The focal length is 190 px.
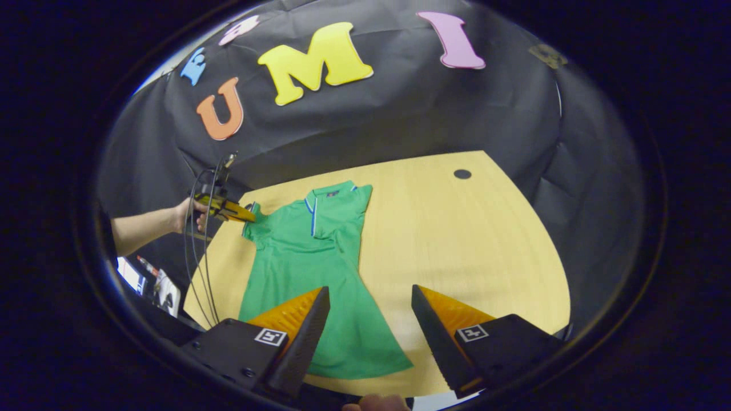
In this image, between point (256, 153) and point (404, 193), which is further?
point (256, 153)

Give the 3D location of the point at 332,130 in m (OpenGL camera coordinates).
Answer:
(-0.114, 0.306, -0.561)

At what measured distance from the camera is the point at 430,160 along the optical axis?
0.593 meters

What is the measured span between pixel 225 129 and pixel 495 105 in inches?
40.97

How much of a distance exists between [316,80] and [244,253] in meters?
0.651

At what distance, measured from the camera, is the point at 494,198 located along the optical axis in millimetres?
386

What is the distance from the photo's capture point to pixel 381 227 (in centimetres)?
41.9

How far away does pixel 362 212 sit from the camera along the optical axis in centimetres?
46.4

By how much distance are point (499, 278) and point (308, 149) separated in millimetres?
715

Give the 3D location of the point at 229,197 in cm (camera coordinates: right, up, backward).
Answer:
(-80.0, 8.2, -85.6)

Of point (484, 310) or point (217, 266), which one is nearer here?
point (484, 310)

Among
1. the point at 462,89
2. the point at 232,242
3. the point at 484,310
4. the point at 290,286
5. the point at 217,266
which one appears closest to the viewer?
the point at 484,310

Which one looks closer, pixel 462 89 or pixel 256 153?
pixel 462 89

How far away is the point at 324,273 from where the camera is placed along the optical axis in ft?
1.148

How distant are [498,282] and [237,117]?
97.4 centimetres

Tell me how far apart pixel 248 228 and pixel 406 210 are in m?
0.472

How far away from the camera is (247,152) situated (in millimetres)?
625

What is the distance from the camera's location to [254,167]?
2.262ft

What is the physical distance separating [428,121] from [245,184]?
0.870m

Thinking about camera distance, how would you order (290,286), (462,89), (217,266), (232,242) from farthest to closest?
(232,242) → (217,266) → (462,89) → (290,286)

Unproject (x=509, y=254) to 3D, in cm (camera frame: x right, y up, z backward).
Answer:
(28.1, -9.8, -26.8)

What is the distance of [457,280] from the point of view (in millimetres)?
272

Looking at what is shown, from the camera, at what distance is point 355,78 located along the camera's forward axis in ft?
1.362
